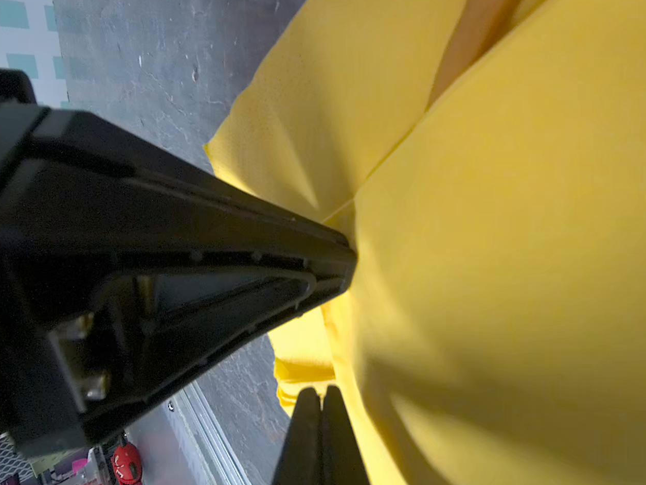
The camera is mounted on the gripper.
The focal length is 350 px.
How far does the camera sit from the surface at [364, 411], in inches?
I'd estimate 4.3 in.
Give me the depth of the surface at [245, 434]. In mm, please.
Depth: 218 mm.
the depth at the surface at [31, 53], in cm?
About 45.5 cm.
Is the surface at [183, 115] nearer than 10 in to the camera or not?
yes
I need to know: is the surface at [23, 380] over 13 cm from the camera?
no
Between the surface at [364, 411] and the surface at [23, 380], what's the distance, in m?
approx 0.085 m
